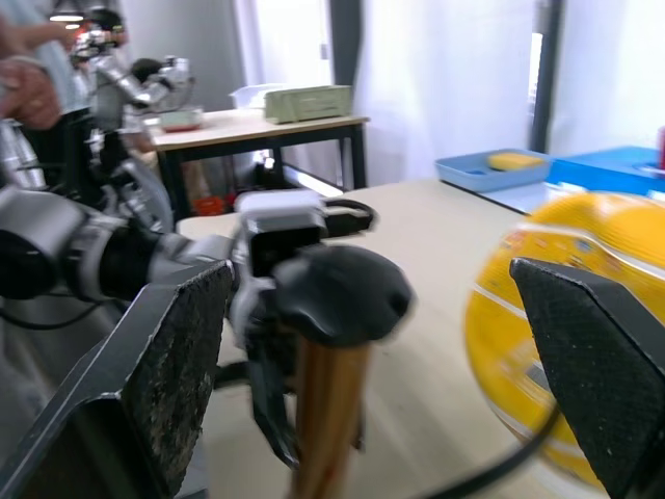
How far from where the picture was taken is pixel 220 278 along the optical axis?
3.91 inches

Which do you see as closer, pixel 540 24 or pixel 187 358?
pixel 187 358

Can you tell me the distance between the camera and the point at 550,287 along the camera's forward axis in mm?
87

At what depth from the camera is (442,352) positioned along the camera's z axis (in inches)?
13.90

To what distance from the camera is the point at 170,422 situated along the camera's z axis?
67mm

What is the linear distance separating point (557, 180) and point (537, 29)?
0.57 meters

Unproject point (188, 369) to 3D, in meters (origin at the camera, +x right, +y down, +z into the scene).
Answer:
(-0.027, 0.023, 0.074)

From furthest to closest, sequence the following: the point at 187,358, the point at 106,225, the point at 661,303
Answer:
the point at 106,225, the point at 661,303, the point at 187,358

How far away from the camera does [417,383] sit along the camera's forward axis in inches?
12.75

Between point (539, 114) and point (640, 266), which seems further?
point (539, 114)

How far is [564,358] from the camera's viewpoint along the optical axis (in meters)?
0.08

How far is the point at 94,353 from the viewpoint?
63 millimetres

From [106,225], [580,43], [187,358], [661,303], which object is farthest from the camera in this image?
[580,43]

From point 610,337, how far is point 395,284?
0.236 feet

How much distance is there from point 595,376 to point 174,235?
0.32m

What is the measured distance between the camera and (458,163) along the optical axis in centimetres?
87.3

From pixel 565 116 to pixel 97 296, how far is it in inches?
40.57

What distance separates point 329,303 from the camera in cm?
13.0

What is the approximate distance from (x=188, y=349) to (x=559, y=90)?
1114 mm

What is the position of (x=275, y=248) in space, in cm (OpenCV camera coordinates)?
(-3.0, 0.2, 21.4)

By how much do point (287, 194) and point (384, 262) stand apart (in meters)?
0.10

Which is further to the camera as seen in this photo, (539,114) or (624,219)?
(539,114)

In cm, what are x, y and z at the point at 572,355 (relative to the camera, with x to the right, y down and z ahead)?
(4.7, 2.2, 7.9)
